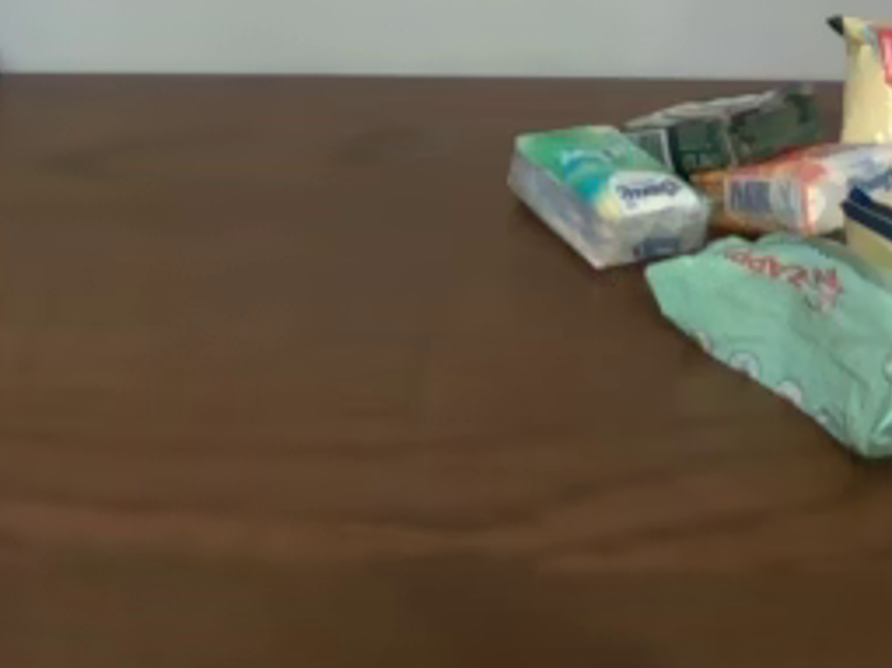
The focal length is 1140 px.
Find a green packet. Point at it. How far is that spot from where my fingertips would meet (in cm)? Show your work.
Where the fingertips would meet: at (326, 667), depth: about 9.5 cm
Green packet: at (802, 320), depth: about 36.8 cm
Ahead = object depth - fingertip depth = 36.8 - 9.5 = 27.3 cm
Right of the fingertips: about 15.4 cm
Down from the fingertips: about -1.2 cm
Distance = sqrt(ahead^2 + right^2 + down^2) = sqrt(27.3^2 + 15.4^2 + (-1.2)^2) = 31.4 cm
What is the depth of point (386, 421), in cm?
37.6
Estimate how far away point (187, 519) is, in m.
0.337
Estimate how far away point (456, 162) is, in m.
0.531
